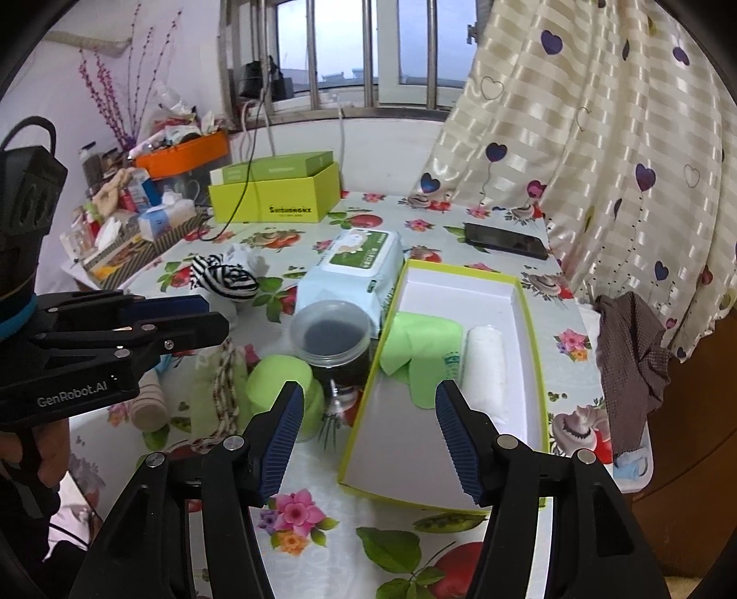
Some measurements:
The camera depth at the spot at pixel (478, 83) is 385 mm.
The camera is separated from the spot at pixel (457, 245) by 463 mm.
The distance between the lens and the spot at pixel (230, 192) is 517 mm.
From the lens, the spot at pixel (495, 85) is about 371 mm away.
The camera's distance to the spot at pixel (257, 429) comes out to 83 mm.
